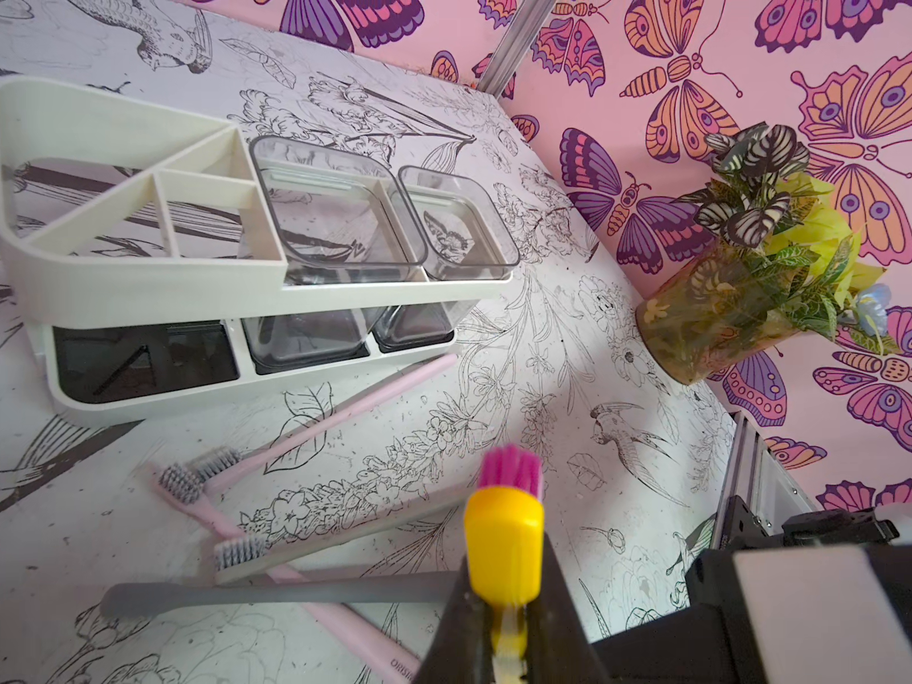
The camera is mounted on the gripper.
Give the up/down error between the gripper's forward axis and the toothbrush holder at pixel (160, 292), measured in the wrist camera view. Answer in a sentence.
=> In the end effector frame, the vertical misalignment between the approach axis and the toothbrush holder at pixel (160, 292) is 40 mm up.
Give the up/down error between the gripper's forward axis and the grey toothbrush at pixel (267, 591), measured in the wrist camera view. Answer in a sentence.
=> In the end effector frame, the vertical misalignment between the approach axis and the grey toothbrush at pixel (267, 591) is 96 mm down.
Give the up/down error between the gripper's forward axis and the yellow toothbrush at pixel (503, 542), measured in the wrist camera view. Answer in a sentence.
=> In the end effector frame, the vertical misalignment between the approach axis and the yellow toothbrush at pixel (503, 542) is 29 mm up.
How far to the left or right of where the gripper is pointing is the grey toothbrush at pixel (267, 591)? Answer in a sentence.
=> The lateral move that lines the hand up with the grey toothbrush at pixel (267, 591) is 116 mm to the left.
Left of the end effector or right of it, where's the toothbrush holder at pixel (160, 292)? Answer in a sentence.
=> In the photo, the toothbrush holder at pixel (160, 292) is found to the left of the gripper.
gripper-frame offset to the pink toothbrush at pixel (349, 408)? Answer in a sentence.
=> Using the gripper's own axes, the move from the fingertips to the pink toothbrush at pixel (349, 408) is 104 mm to the left, 62 mm down and 138 mm forward.
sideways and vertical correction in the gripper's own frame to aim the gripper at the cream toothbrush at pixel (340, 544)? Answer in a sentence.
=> The in-plane displacement from the gripper axis to the cream toothbrush at pixel (340, 544) amounts to 93 mm to the left and 100 mm down.
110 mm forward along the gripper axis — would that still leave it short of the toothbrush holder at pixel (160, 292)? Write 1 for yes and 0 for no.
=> 0
